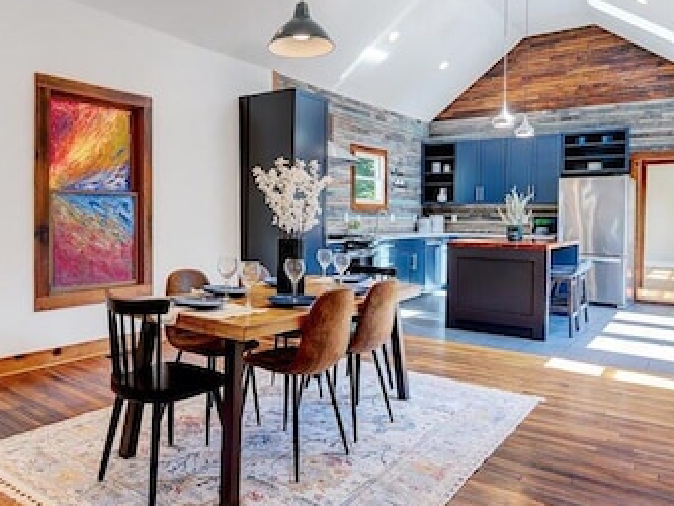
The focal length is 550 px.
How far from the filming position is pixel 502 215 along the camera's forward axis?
8.87 meters

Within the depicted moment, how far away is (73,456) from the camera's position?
104 inches

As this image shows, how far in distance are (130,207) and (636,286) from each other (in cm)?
697

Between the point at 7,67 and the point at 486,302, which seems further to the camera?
the point at 486,302

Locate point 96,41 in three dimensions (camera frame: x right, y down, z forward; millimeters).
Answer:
(-2013, -1763, 4241)

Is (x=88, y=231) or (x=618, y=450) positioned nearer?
(x=618, y=450)

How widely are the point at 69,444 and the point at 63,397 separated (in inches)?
32.0

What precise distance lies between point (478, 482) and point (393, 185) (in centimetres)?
648

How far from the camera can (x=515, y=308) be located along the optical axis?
5691 millimetres

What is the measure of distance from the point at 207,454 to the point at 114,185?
2728 mm

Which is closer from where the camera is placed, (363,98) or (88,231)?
(88,231)

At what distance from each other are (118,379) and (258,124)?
3.78 metres

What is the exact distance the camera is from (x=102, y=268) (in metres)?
4.52

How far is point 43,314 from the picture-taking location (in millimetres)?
4053

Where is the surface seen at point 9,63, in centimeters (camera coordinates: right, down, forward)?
(-240, -138, 365)

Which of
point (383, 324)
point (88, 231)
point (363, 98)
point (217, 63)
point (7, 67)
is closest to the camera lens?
point (383, 324)

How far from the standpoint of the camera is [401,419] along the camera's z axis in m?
3.37

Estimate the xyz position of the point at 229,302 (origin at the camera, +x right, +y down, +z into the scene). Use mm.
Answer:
(-543, 238, 2697)

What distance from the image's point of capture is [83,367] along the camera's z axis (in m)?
4.16

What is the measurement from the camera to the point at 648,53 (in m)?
8.13

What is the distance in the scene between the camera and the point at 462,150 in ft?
30.6

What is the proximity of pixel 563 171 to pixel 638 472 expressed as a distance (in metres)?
6.29

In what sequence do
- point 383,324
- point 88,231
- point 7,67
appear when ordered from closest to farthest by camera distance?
point 383,324, point 7,67, point 88,231
